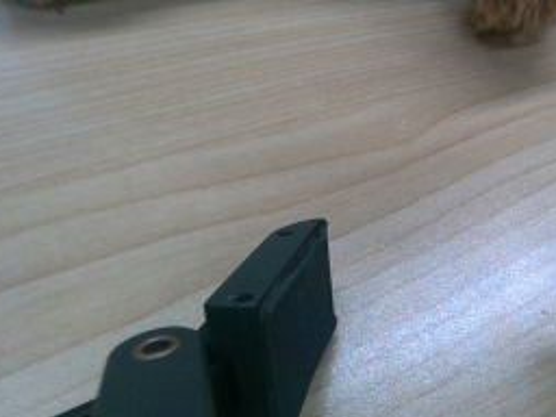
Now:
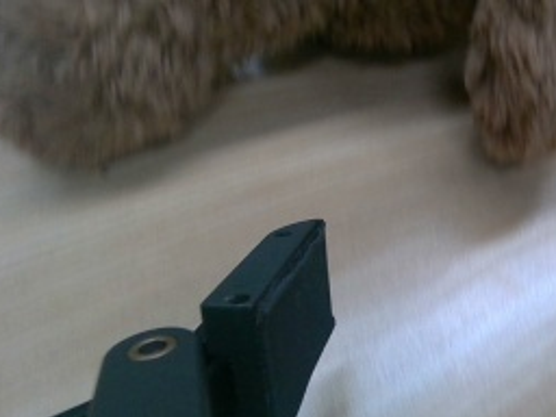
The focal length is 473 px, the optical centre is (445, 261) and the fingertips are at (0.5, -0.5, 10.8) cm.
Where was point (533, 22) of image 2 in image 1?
out of view
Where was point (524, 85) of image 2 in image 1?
out of view
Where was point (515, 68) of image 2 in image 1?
out of view
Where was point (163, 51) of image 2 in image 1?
out of view
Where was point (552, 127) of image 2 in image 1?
[540, 4]
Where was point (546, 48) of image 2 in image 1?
out of view
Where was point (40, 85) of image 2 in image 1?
out of view
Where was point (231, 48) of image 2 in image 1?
out of view
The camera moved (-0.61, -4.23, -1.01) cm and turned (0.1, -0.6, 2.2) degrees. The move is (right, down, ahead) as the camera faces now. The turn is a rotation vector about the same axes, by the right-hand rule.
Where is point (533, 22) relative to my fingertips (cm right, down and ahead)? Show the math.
Same point in image 1: out of view, so can't triangulate
Estimated depth ≈ 15.2 cm
Right of the camera = (x − centre x) × depth / focal length = (533 − 445) × 15.2 / 473 = 2.8 cm
Down from the camera = (y − centre y) × depth / focal length = (22 − 261) × 15.2 / 473 = -7.7 cm
Offset = (right, down, depth) − fingertips = (2.8, -7.7, 15.2) − (0.5, -0.5, 10.8) = (2.3, -7.2, 4.4) cm
Is that point where the fingertips would close? no
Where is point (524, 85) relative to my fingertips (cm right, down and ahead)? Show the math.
Same point in image 1: out of view, so can't triangulate
Estimated depth ≈ 15.4 cm
Right of the camera = (x − centre x) × depth / focal length = (524 − 445) × 15.4 / 473 = 2.6 cm
Down from the camera = (y − centre y) × depth / focal length = (85 − 261) × 15.4 / 473 = -5.7 cm
Offset = (right, down, depth) − fingertips = (2.6, -5.7, 15.4) − (0.5, -0.5, 10.8) = (2.1, -5.2, 4.6) cm
Is that point where the fingertips would close? no
